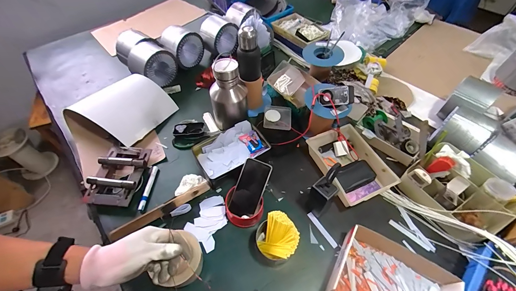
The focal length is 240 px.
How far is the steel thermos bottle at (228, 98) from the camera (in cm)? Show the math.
Opposite edges: (216, 57), (229, 128)
True span parallel to the image plane ≈ 23.4 cm
Span in pixels = sqrt((229 - 216)^2 + (128 - 57)^2) = 72 px
Distance from the camera = focal length * true span / span in pixels = 240 * 23.4 / 72 = 78.0 cm
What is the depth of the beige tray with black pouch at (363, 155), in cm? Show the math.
Opposite edges: (329, 129), (375, 196)
True span parallel to the image plane ≈ 24.8 cm
Span in pixels = sqrt((375 - 329)^2 + (196 - 129)^2) = 81 px
Distance from the camera = focal length * true span / span in pixels = 240 * 24.8 / 81 = 73.5 cm
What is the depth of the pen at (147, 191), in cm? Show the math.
Opposite edges: (156, 165), (140, 212)
True span parallel to the image plane ≈ 14.7 cm
Span in pixels = sqrt((156 - 140)^2 + (212 - 165)^2) = 50 px
Distance from the camera = focal length * true span / span in pixels = 240 * 14.7 / 50 = 70.6 cm
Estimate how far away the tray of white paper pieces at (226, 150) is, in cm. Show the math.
Opposite edges: (200, 166), (261, 133)
True span parallel to the image plane ≈ 22.0 cm
Span in pixels = sqrt((261 - 200)^2 + (166 - 133)^2) = 69 px
Distance from the camera = focal length * true span / span in pixels = 240 * 22.0 / 69 = 76.5 cm
